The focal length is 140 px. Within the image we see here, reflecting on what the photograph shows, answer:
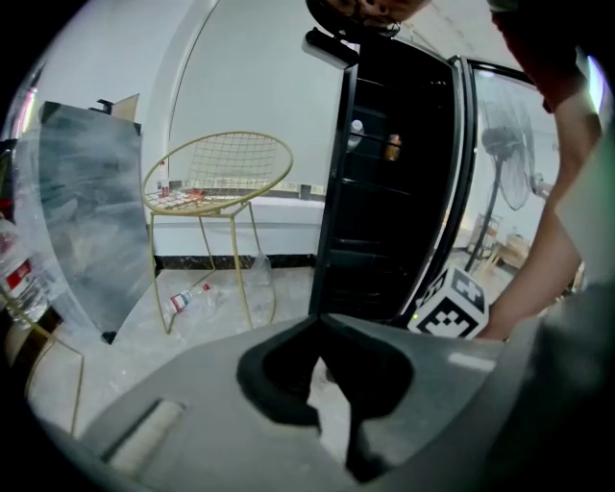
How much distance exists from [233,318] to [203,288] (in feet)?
0.826

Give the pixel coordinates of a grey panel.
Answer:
(86, 221)

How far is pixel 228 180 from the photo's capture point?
2.565 ft

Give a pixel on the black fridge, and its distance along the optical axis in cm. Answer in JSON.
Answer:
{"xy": [393, 182], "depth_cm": 61.2}

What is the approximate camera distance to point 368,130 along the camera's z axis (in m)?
0.517

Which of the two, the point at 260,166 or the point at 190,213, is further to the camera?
the point at 260,166

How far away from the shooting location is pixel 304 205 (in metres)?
0.783

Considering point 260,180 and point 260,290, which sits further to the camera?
point 260,180

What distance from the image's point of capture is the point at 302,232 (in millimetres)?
814

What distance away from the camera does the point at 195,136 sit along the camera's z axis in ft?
1.975

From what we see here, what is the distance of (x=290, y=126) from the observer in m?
0.747

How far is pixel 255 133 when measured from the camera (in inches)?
21.76

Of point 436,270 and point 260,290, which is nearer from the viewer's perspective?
point 436,270

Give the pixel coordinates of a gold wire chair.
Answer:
(216,178)

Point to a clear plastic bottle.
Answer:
(188, 299)

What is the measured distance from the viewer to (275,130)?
733mm

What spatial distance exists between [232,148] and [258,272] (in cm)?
75.0

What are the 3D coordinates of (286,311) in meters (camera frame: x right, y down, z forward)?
(-0.109, 0.280, 0.572)

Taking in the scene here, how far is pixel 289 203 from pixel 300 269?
40.1cm

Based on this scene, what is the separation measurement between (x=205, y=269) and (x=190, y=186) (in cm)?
53.2

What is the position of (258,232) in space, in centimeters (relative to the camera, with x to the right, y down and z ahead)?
(-29.1, -7.0, 74.0)
